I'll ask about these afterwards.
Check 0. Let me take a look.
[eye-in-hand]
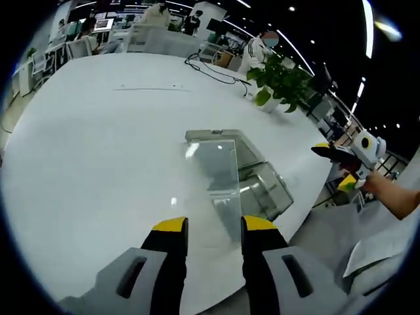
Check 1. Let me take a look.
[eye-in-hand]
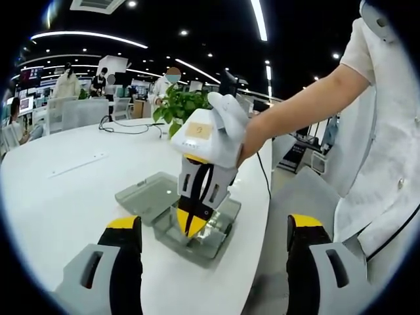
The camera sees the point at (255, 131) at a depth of one hundred ninety-seven millimetres.
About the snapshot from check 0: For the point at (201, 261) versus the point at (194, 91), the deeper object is the point at (194, 91).
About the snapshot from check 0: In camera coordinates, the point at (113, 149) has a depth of two hundred twelve millimetres.
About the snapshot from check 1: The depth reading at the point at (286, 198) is three hundred twenty-eight millimetres.
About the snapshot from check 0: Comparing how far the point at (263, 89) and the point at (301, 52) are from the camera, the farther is the point at (301, 52).
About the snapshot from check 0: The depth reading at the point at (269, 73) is five hundred forty millimetres.
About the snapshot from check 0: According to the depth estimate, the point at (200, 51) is two thousand one hundred thirty-two millimetres from the camera.
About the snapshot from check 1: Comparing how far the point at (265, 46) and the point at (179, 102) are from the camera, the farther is the point at (265, 46).
